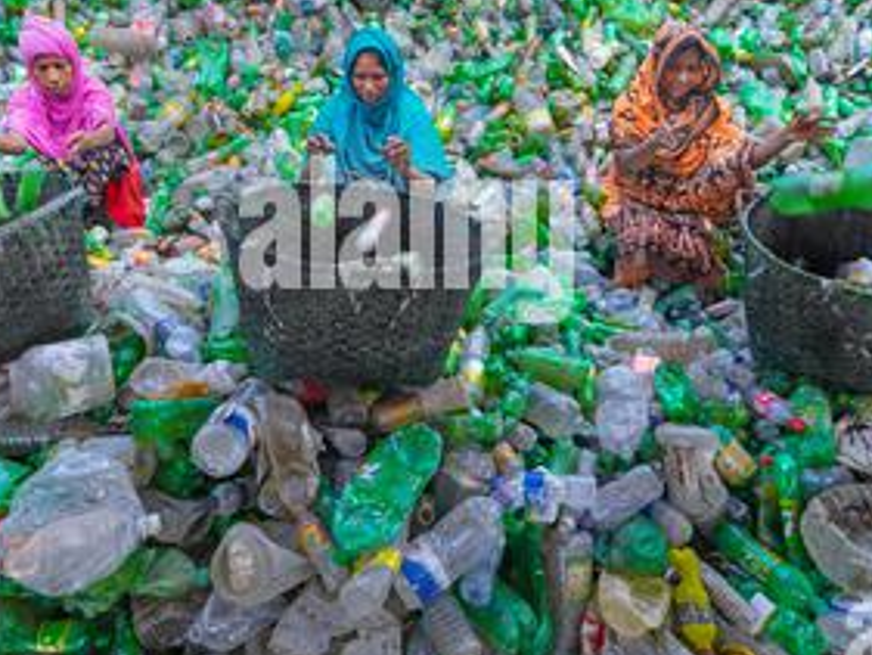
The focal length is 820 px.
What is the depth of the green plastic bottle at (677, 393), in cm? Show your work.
Endpoints: (663, 363), (689, 424)
True span ≈ 17.5 cm
Span in pixels = sqrt((689 - 663)^2 + (424 - 363)^2) = 66 px
Depth = focal length * true span / span in pixels = 820 * 17.5 / 66 = 217.4 cm
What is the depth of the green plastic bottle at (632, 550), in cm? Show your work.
Endpoints: (604, 549), (669, 549)
True span ≈ 15.2 cm
Span in pixels = 669 - 604 = 65 px
Depth = focal length * true span / span in pixels = 820 * 15.2 / 65 = 191.8 cm
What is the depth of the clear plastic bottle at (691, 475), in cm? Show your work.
Endpoints: (683, 425), (704, 527)
True span ≈ 25.5 cm
Span in pixels = sqrt((704 - 683)^2 + (527 - 425)^2) = 104 px
Depth = focal length * true span / span in pixels = 820 * 25.5 / 104 = 201.1 cm
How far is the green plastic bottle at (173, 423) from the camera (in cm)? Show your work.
Endpoints: (127, 409), (216, 405)
True span ≈ 20.6 cm
Span in pixels = sqrt((216 - 127)^2 + (409 - 405)^2) = 89 px
Depth = focal length * true span / span in pixels = 820 * 20.6 / 89 = 189.8 cm
